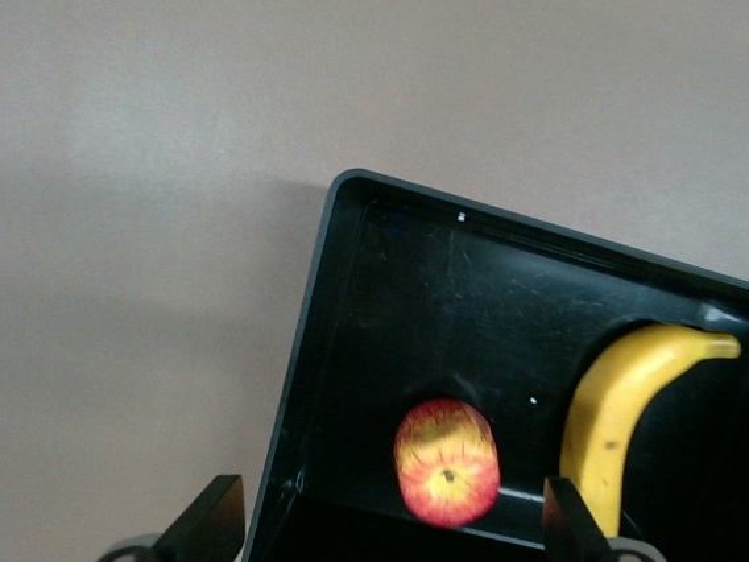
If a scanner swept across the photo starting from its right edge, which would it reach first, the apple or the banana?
The banana
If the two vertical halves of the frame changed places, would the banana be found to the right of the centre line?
No
